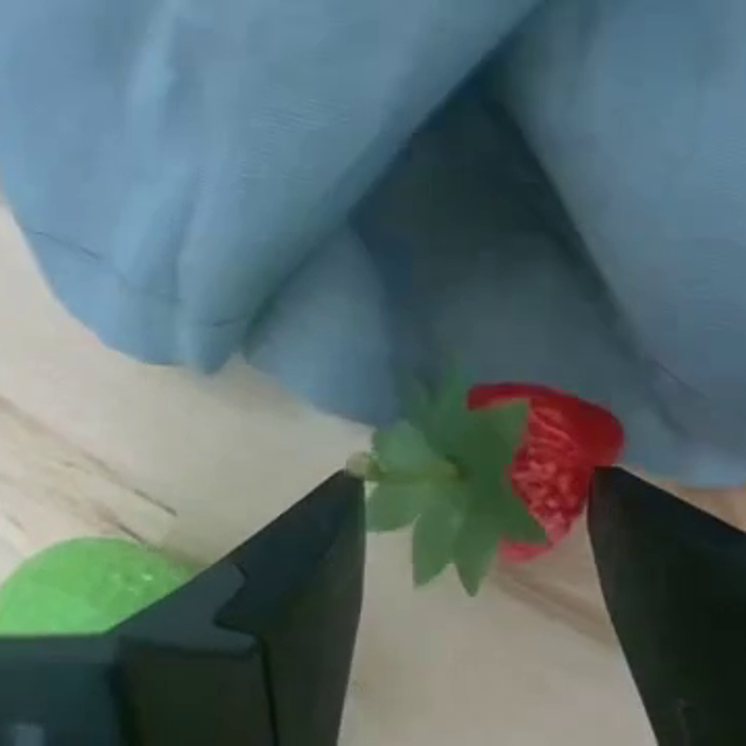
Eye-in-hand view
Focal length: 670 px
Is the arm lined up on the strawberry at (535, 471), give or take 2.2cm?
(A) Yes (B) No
A
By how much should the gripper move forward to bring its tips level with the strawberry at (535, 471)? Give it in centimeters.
0.5cm.
